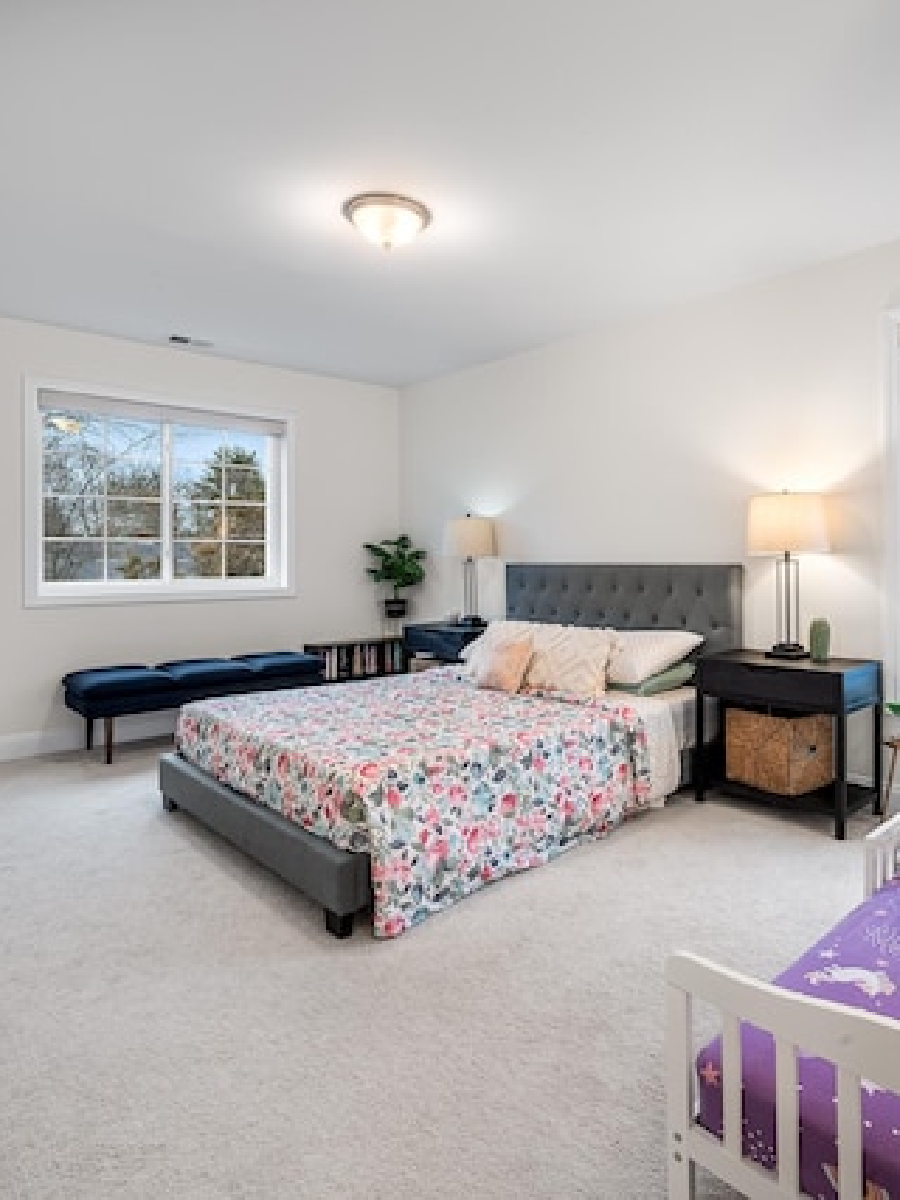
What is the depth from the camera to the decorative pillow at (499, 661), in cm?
394.5
